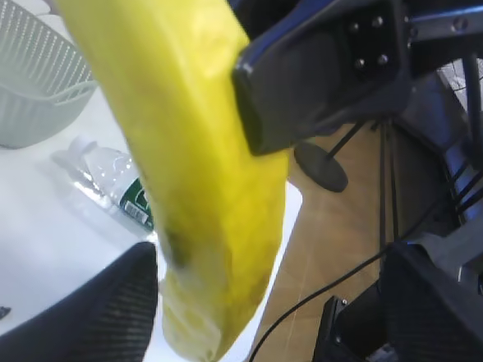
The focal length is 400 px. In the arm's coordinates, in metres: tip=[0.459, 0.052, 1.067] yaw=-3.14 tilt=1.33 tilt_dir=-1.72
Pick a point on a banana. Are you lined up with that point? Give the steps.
Banana: at (190, 161)
Spot straight below the gripper: (253, 286)
Error right in the picture: about -0.038 m
Error up in the picture: about 0.001 m
Picture right, in the arm's axes = (cos(yaw), sin(yaw)) = (cos(-3.14), sin(-3.14)) = (-1.000, -0.002)
Picture up, in the arm's axes = (-sin(yaw), cos(yaw)) = (0.002, -1.000)
Move = error right * picture right + error up * picture up = -0.038 * (-1.000, -0.002) + 0.001 * (0.002, -1.000) = (0.038, -0.001) m
Goal = tip + move = (0.459, 0.052) + (0.038, -0.001) = (0.497, 0.051) m
Distance to move = sqrt(0.038^2 + (-0.001)^2) = 0.038 m
Lined up (within 0.02 m)? 0.038 >= 0.02, so no
